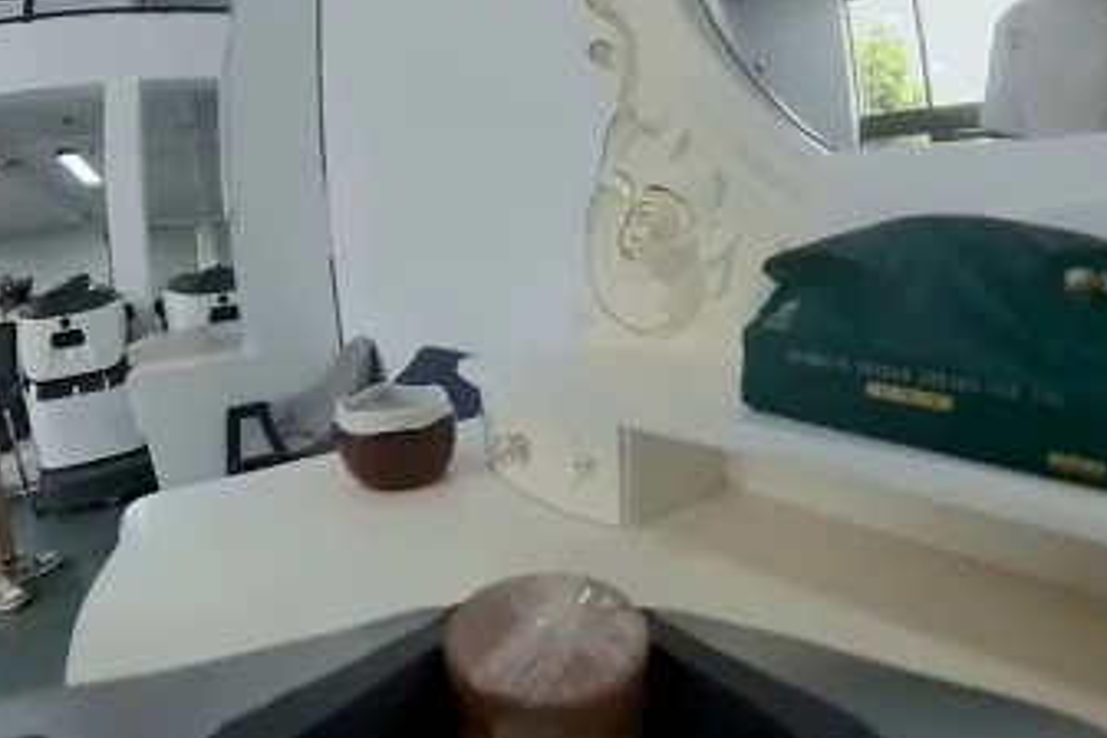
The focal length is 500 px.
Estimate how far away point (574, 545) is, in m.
0.280
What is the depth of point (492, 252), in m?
0.606
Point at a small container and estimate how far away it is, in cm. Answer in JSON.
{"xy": [390, 429], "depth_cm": 34.5}
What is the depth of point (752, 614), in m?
0.204
